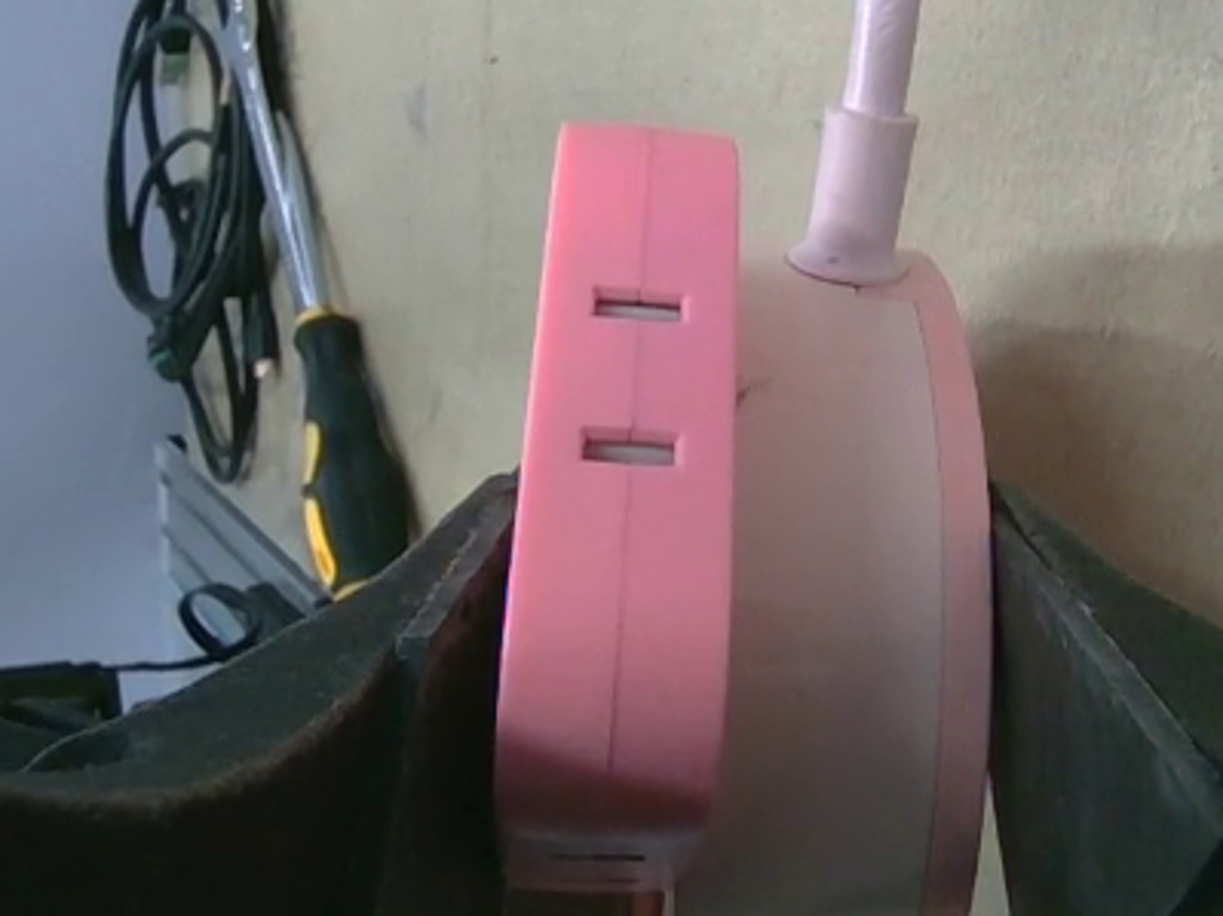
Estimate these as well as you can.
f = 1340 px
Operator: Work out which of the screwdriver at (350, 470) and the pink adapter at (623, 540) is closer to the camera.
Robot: pink adapter
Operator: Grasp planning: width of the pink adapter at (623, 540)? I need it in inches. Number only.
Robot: 0.6
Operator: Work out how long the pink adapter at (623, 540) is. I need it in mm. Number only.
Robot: 62
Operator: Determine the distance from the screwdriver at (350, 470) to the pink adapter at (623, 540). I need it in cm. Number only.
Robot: 33.3
